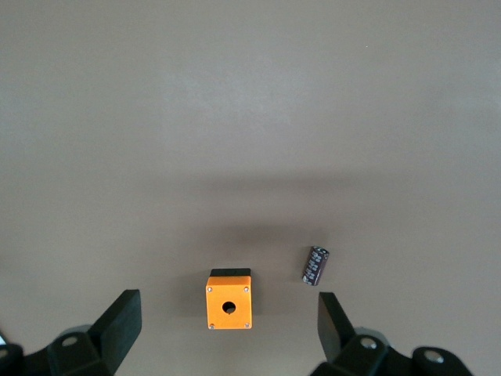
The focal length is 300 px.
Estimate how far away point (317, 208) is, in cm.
52.2
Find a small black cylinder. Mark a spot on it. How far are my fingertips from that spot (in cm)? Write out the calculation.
Where the fingertips would meet: pixel (232, 299), depth ≈ 16.4 cm
Small black cylinder: pixel (315, 265), depth ≈ 51.8 cm
Ahead = object depth - fingertip depth = 51.8 - 16.4 = 35.4 cm
Right of the fingertips ≈ 11.8 cm
Down from the fingertips ≈ 7.1 cm
Distance = √(ahead² + right² + down²) = √(35.4² + 11.8² + 7.1²) = 38.0 cm
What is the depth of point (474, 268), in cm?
54.1
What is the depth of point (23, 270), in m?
0.546
